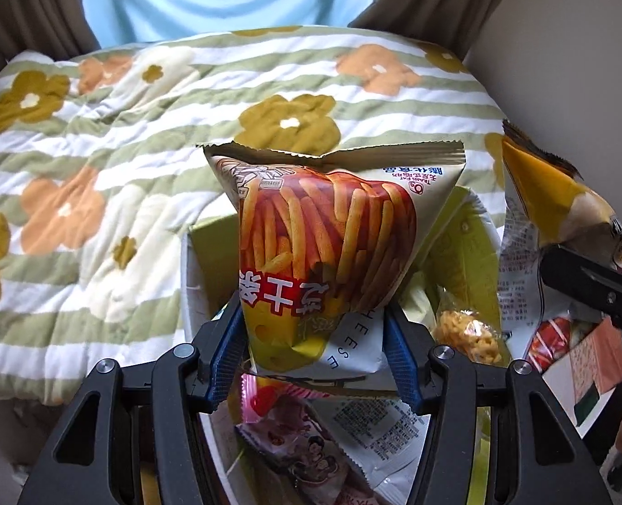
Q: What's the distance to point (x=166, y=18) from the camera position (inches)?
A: Relative to the camera, point (x=166, y=18) sits at a depth of 29.8 inches.
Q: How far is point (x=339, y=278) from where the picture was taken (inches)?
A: Point (x=339, y=278) sits 3.5 inches from the camera.
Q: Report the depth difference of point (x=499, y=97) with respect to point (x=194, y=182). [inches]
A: The depth of point (x=499, y=97) minus the depth of point (x=194, y=182) comes out to 14.3 inches.
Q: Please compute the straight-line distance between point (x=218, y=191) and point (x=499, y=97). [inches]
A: The straight-line distance between point (x=218, y=191) and point (x=499, y=97) is 48.4 inches.
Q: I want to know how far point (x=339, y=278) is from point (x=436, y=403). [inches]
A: The segment joining point (x=339, y=278) and point (x=436, y=403) has a length of 2.0 inches.
